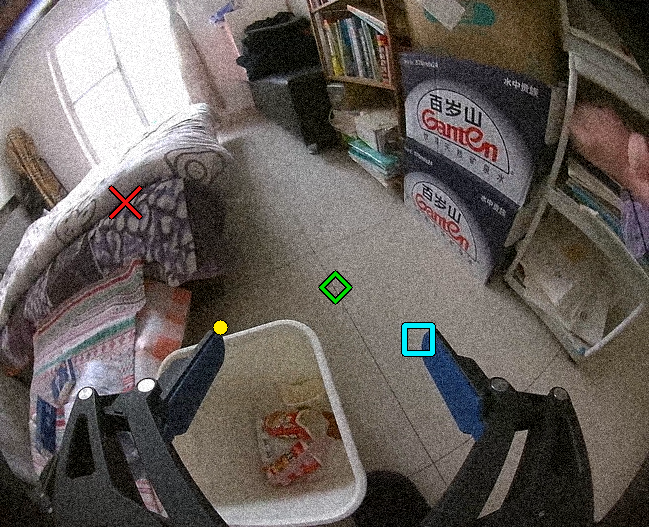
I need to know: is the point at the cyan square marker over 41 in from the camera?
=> no
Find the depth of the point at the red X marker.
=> 16.3 in
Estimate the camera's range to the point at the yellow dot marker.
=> 23.6 in
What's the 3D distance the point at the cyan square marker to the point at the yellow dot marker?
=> 19.0 in
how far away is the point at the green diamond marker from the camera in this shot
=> 24.1 in
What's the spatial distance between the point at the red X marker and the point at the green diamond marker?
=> 21.5 in
